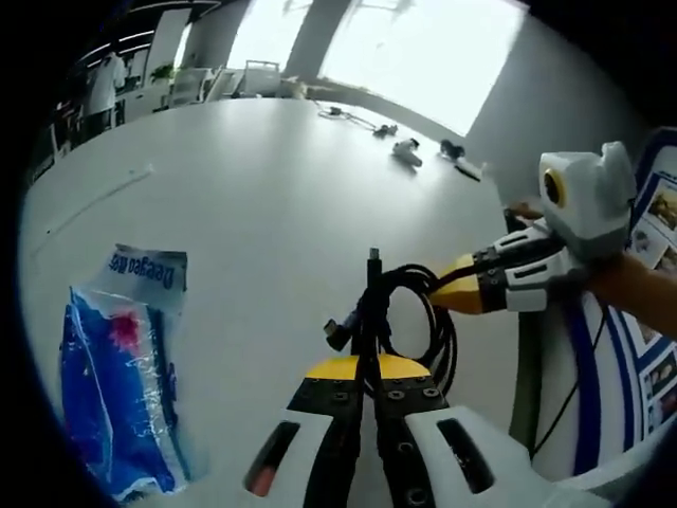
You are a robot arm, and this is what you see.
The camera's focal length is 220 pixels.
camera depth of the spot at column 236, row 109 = 54.4 centimeters
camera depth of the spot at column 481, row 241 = 40.9 centimeters
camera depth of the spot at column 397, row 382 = 7.7 centimeters
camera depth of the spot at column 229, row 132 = 38.3 centimeters
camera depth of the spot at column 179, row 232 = 17.5 centimeters
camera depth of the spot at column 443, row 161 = 87.8 centimeters
